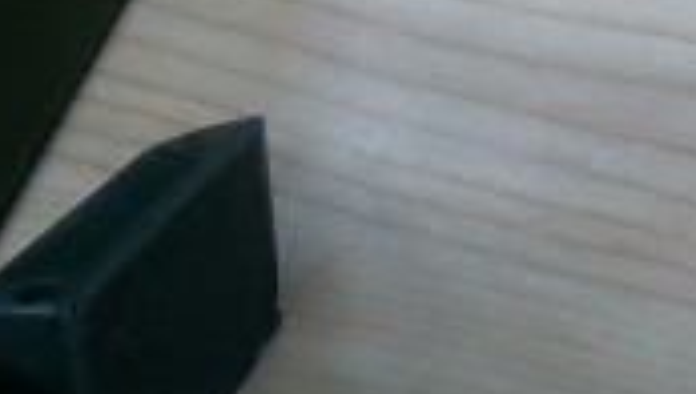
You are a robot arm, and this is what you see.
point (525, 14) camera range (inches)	5
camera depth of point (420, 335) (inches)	4
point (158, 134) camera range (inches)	5
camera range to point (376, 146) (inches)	4
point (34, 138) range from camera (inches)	5
